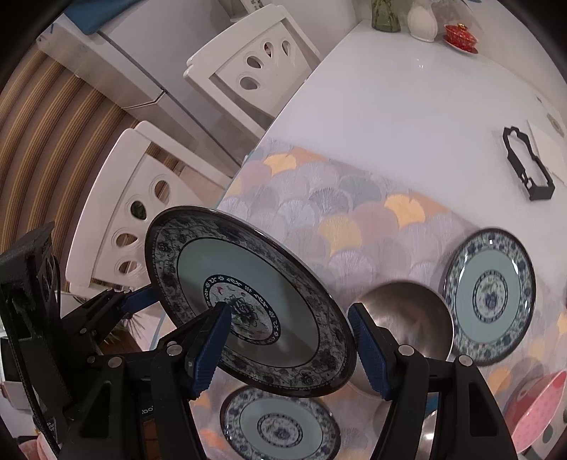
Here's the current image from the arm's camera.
Tell me which of pixel (433,219) and pixel (395,83) sits nearer to the lens. Tell me briefly.
Pixel (433,219), it seems.
How far off is pixel (198,346) from whoever took this picture, in mm? Tell me briefly.
75 millimeters or so.
What's the camera's distance to pixel (316,112), in mm? Tell me briefly.
Maybe 324 millimeters.
